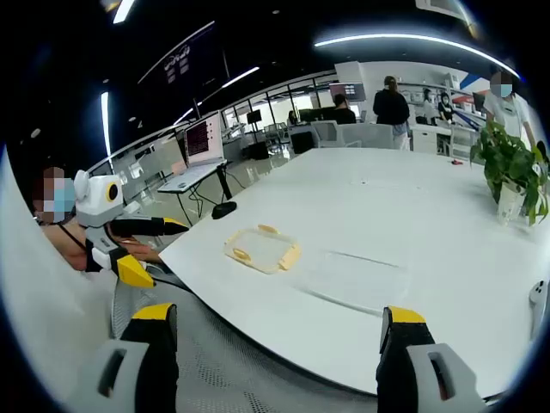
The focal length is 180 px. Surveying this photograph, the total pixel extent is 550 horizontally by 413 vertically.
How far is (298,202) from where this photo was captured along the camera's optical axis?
1.902ft

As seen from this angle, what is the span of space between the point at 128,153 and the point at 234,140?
10.985ft

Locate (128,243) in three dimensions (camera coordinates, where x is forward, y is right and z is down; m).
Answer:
(0.221, -0.242, 0.038)

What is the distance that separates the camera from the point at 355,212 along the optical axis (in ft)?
1.500

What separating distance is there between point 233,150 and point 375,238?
4.970 metres

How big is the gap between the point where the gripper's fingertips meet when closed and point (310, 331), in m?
0.156

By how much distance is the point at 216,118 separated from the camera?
686mm

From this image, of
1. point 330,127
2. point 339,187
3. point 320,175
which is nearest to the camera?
point 339,187

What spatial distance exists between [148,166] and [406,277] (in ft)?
18.952

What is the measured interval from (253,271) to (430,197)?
56.7 centimetres

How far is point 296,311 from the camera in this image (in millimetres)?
268

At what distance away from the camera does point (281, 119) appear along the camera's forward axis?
5.079m

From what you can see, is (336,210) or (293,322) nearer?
(293,322)

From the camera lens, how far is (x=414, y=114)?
2.074m

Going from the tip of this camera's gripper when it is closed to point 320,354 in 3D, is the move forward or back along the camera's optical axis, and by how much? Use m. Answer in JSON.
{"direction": "forward", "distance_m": 0.067}

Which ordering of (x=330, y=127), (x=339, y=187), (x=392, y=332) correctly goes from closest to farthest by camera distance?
(x=392, y=332) < (x=339, y=187) < (x=330, y=127)

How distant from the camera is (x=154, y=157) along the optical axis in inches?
164.89

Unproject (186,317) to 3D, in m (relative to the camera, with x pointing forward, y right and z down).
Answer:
(0.257, -0.158, 0.172)

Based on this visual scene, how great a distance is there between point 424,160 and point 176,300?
1.129 meters

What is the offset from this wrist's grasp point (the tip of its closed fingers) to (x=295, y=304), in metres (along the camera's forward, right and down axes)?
(0.153, 0.020, 0.086)

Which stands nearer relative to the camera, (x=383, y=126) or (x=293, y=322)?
(x=293, y=322)

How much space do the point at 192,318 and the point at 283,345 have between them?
16.4 centimetres

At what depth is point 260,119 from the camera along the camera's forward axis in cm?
426.5

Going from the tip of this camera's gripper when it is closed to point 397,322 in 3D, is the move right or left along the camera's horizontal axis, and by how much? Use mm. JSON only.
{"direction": "right", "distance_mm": 52}

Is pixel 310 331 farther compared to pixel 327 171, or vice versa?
pixel 327 171

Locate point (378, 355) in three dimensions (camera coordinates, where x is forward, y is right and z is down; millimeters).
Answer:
(163, 138, 183)

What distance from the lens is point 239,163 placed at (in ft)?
16.084
